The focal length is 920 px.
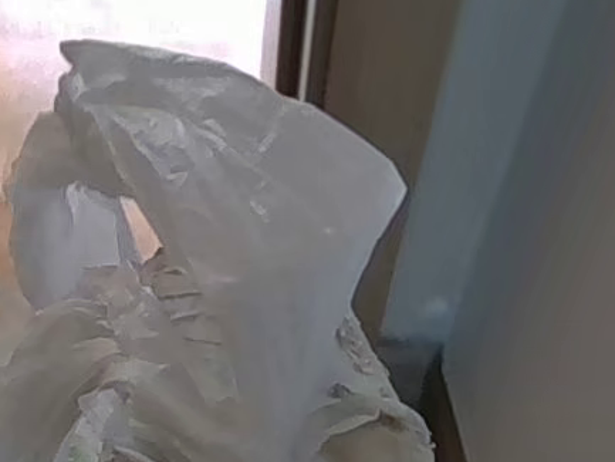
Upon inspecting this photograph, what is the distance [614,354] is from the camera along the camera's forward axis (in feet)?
1.705

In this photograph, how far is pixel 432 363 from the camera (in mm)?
840

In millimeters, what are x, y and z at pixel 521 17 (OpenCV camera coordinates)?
(126, -129, 600)

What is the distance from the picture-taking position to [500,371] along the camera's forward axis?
69.4 cm

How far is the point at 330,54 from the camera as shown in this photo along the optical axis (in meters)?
0.601

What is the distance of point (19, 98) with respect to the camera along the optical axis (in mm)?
1139

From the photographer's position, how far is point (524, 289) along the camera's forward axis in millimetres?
654

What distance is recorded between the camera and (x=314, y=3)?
1.920ft

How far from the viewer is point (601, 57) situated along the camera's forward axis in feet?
1.784

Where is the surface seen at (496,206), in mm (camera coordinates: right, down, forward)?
(134, -16, 708)

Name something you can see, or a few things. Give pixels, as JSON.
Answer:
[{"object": "trash bag", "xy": [175, 262]}]
